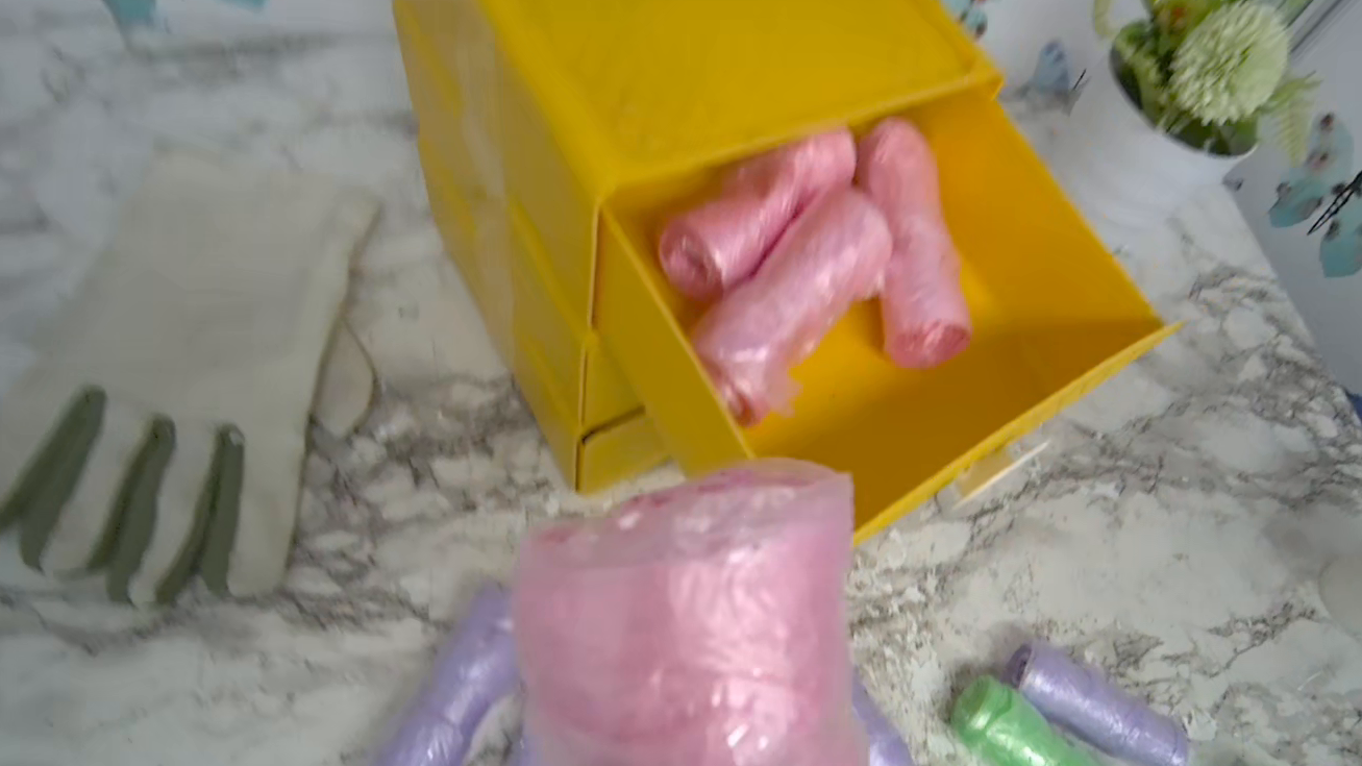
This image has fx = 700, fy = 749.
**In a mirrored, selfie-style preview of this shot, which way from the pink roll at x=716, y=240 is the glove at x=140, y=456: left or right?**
Right.

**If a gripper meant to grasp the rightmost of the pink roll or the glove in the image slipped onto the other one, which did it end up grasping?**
The glove.

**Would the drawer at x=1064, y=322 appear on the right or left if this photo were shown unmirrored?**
Right.

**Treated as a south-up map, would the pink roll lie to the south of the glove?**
Yes.

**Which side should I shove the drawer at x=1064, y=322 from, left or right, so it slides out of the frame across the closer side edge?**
Left.

